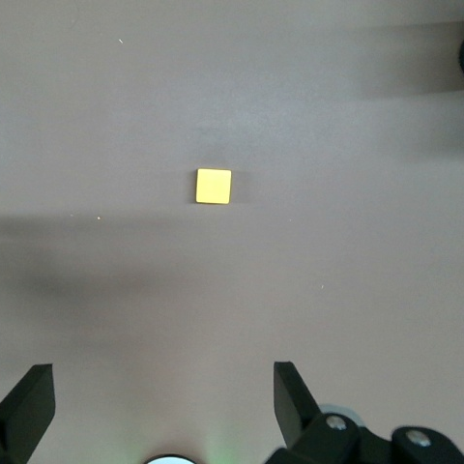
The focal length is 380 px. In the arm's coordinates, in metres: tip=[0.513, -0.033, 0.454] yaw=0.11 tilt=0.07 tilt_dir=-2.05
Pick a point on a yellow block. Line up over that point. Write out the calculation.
Yellow block: at (213, 181)
Spot straight below the gripper: (190, 221)
Gap right in the picture: about 0.037 m
Gap up in the picture: about 0.066 m
Picture right, in the arm's axes = (cos(yaw), sin(yaw)) = (cos(0.11), sin(0.11)) = (0.994, 0.110)
Picture up, in the arm's axes = (-sin(yaw), cos(yaw)) = (-0.110, 0.994)
Move = gap right * picture right + gap up * picture up = 0.037 * (0.994, 0.110) + 0.066 * (-0.110, 0.994) = (0.030, 0.070) m
New position = tip + move = (0.513, -0.033) + (0.030, 0.070) = (0.543, 0.037) m
Length of the move = sqrt(0.030^2 + 0.070^2) = 0.076 m
Lined up to begin with (within 0.02 m)? 0.076 >= 0.02, so no
